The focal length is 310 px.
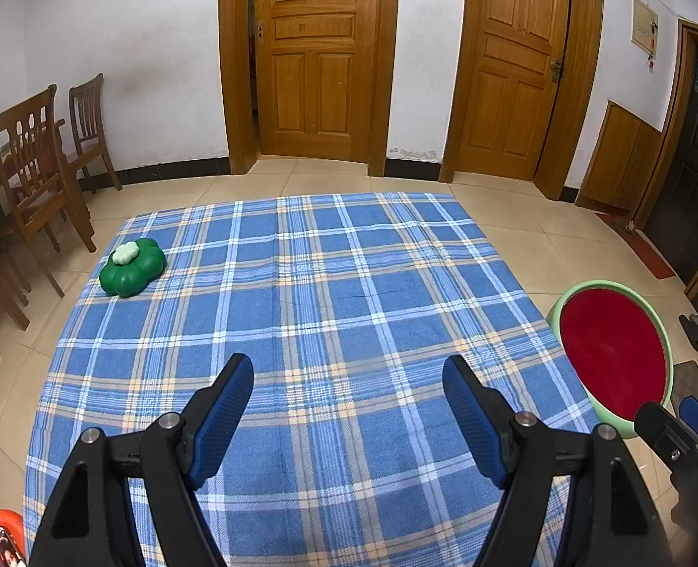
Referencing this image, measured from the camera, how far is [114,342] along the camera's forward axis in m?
0.249

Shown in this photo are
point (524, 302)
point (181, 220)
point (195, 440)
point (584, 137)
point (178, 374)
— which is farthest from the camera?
point (584, 137)

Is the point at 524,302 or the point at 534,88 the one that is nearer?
the point at 524,302

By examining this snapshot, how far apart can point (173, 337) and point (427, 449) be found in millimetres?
250

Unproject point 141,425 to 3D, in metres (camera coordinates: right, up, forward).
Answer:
(-0.175, -0.121, 0.193)

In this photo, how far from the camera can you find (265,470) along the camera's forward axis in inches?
7.24

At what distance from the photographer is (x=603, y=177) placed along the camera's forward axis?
1628mm

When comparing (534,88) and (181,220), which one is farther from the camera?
(534,88)

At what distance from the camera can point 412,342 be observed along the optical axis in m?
0.271

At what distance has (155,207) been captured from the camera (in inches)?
60.84

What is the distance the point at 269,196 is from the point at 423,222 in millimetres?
1375

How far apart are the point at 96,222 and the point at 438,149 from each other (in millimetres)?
2252

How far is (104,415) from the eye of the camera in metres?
0.191

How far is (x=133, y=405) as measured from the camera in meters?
0.206

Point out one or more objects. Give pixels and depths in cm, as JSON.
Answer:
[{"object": "plaid-covered worktop", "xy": [304, 327], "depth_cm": 28.1}]

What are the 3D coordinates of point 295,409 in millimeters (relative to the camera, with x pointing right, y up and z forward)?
(-41, -98, 222)

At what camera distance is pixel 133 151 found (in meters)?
1.640

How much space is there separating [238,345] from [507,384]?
0.805 feet
